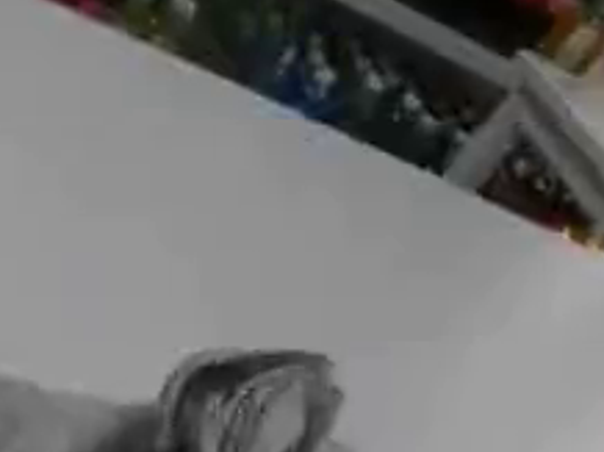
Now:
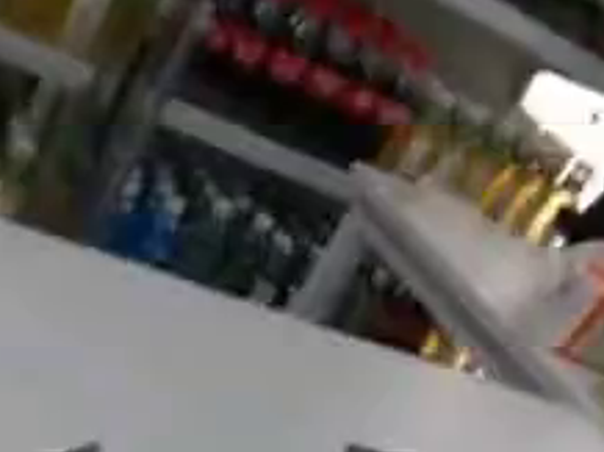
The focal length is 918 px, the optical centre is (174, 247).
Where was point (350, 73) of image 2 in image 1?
out of view
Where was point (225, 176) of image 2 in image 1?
[378, 51]
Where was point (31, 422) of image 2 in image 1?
[283, 274]
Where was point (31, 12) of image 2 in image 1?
out of view
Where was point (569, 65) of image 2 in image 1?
out of view
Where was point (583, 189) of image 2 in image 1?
out of view
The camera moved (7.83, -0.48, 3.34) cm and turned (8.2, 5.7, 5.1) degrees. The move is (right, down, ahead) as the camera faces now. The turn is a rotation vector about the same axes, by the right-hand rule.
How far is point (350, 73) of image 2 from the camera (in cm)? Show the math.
In image 1: out of view, so can't triangulate
Estimated depth ≈ 149.1 cm
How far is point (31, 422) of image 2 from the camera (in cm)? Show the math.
In image 1: (283, 274)
Lens distortion: small
Corrected for the turn = (283, 274) rotated by (-8.2, -5.7, -5.1) degrees = (200, 400)
Shift in x = 200 - 31 = 169 px
Pixels from centre = 200 - 174 = 26 px
Depth = (focal length × move right - pixels from centre × move ahead) / shift = (918 × 7.83 - 26 × 3.34) / 169 = (7187.94 - 86.84) / 169 = 7101.1 / 169 = 42.0 cm
